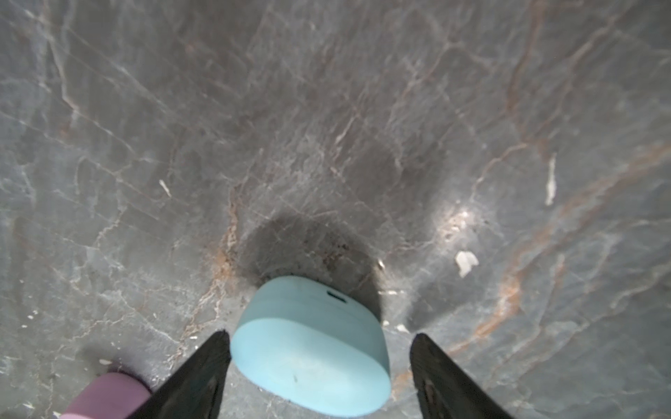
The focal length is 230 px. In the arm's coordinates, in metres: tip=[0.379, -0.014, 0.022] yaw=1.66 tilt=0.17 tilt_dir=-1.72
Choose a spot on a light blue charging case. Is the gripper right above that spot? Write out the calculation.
Light blue charging case: at (308, 346)
Spot straight below the gripper: (318, 344)
Error right in the image ≈ 0.000 m
Error up in the image ≈ 0.017 m
Image right, in the arm's axes = (cos(yaw), sin(yaw)) = (cos(1.66), sin(1.66)) = (-0.089, 0.996)
Image up, in the arm's axes = (-sin(yaw), cos(yaw)) = (-0.996, -0.089)
Move = error right × image right + error up × image up = 0.000 × (-0.089, 0.996) + 0.017 × (-0.996, -0.089) = (-0.017, -0.002) m
New position = tip + move = (0.379, -0.014) + (-0.017, -0.002) = (0.362, -0.016) m
Distance to move = √((-0.017)² + (-0.002)²) = 0.017 m
Lined up (within 0.02 m)? 0.017 < 0.02, so yes
